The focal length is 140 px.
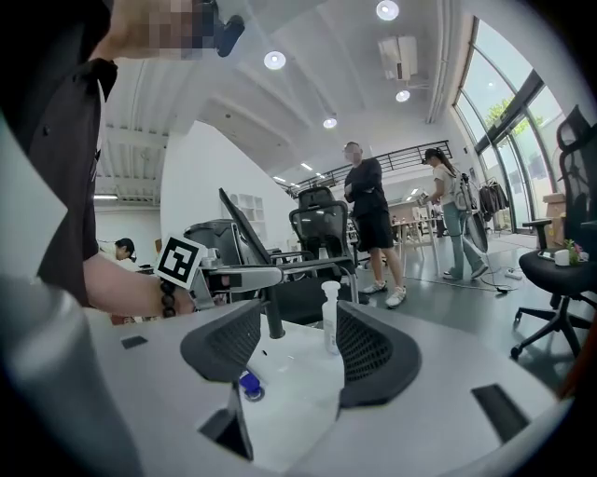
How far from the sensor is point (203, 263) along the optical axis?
0.594 feet

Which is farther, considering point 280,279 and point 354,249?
point 354,249

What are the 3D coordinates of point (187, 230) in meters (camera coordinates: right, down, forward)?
(-1.219, -0.036, 1.310)

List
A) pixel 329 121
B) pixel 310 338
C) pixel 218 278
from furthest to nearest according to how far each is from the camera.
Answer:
pixel 329 121
pixel 310 338
pixel 218 278

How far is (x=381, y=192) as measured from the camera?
4.060 feet

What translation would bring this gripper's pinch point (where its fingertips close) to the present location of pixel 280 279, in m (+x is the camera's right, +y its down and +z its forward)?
(-0.022, 0.017, 0.101)

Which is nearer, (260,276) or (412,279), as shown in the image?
(260,276)

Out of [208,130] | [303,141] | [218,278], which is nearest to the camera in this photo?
[218,278]

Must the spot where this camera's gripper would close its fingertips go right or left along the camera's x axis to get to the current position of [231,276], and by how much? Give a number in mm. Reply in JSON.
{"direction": "left", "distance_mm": 90}

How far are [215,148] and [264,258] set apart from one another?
331.3cm

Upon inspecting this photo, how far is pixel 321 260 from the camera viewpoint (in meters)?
0.523

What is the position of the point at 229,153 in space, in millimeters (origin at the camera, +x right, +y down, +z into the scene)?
(-1653, -1916, 2892)

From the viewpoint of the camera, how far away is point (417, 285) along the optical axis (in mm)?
1315

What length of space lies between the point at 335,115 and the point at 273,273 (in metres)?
6.760

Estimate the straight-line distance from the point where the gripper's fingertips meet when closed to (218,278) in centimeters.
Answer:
13.3

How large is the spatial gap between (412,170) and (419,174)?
0.973 ft

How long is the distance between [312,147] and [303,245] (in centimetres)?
602.9

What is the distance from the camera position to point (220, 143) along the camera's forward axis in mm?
2684

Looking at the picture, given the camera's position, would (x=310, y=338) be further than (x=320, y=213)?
No

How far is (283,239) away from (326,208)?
9.682 feet

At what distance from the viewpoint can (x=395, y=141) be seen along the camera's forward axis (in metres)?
4.334

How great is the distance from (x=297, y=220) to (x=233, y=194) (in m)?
2.111

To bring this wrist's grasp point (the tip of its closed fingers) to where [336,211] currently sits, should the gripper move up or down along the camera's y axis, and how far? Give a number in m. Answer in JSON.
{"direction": "up", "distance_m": 0.230}

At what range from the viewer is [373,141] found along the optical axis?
4.750 metres

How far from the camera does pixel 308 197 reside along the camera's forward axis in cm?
115.7

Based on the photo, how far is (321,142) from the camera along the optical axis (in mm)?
5577

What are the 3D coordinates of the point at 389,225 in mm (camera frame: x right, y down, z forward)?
(844, -75, 1199)
